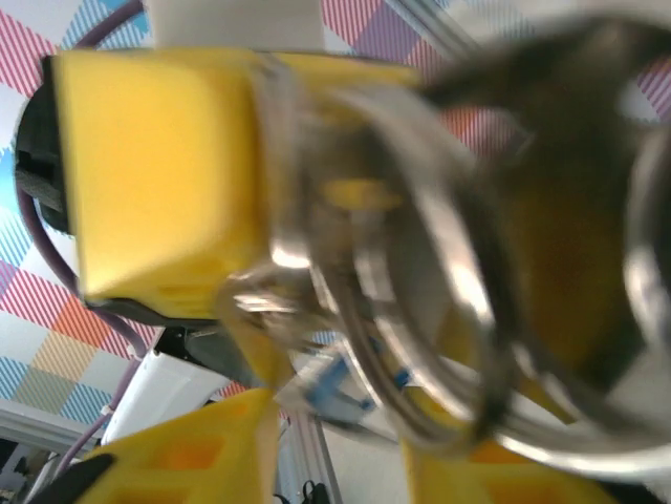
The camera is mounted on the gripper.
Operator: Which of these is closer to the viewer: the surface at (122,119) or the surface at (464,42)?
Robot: The surface at (122,119).
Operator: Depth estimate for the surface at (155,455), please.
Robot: 2.7 inches.
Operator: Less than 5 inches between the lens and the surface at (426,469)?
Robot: Yes.
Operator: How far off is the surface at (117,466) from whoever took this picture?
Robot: 2.4 inches.
